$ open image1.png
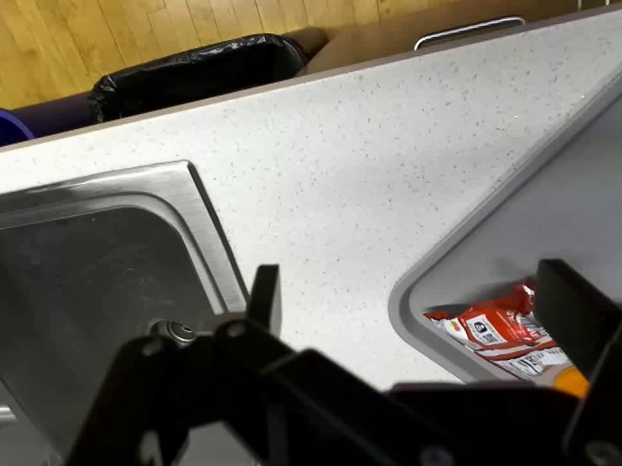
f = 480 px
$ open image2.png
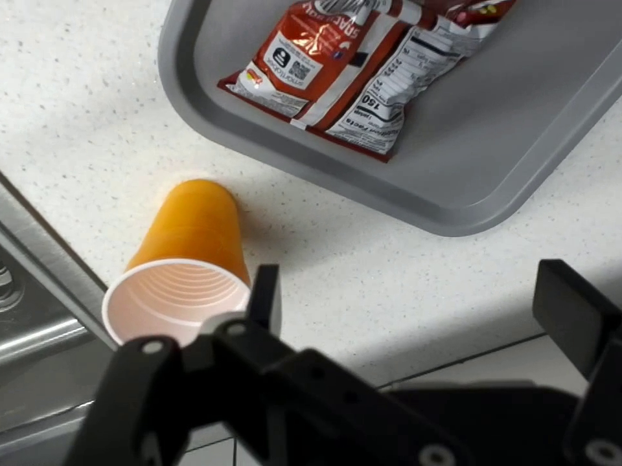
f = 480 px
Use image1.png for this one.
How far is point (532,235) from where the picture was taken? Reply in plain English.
Relative to the camera, point (532,235) sits at a depth of 16.2 inches.

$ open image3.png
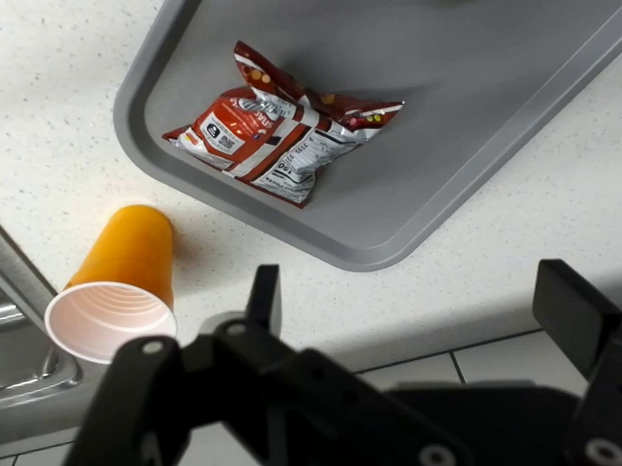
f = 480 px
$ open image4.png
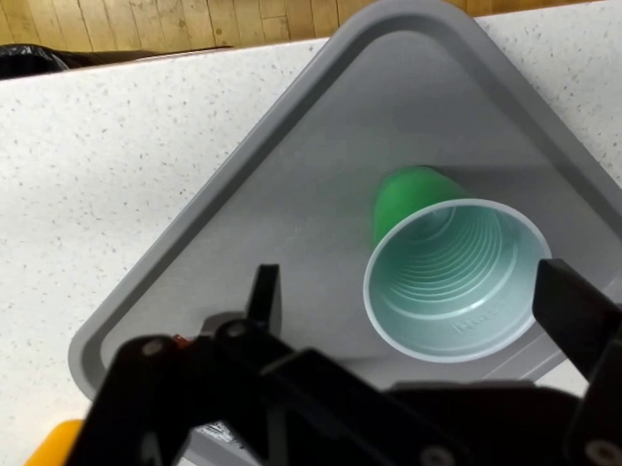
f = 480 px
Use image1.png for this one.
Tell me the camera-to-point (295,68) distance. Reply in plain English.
The estimated depth of point (295,68) from the camera is 29.4 inches.

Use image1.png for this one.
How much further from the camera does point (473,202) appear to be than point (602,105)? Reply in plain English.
The difference in camera distance, point (473,202) minus point (602,105), is 2.3 inches.

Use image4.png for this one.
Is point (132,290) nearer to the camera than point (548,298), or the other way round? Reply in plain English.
Between point (548,298) and point (132,290), the one more in the foreground is point (548,298).

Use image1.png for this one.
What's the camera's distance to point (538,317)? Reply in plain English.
Relative to the camera, point (538,317) sits at a depth of 6.3 inches.

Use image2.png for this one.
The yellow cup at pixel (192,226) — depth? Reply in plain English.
Seen from the camera, the yellow cup at pixel (192,226) lies at a depth of 12.2 inches.

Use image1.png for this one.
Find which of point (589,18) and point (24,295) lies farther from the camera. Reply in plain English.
Looking at point (589,18) and point (24,295), the one further back is point (24,295).

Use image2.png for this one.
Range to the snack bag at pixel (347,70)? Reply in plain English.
The snack bag at pixel (347,70) is at a depth of 10.9 inches.

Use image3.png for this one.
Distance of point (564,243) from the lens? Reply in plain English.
Point (564,243) lies at roughly 20.5 inches from the camera.

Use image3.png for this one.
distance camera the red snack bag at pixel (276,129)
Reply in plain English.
Measured from the camera, the red snack bag at pixel (276,129) is 13.1 inches away.

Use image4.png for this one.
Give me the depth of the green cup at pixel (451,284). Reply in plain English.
Looking through the camera, the green cup at pixel (451,284) is about 11.6 inches away.

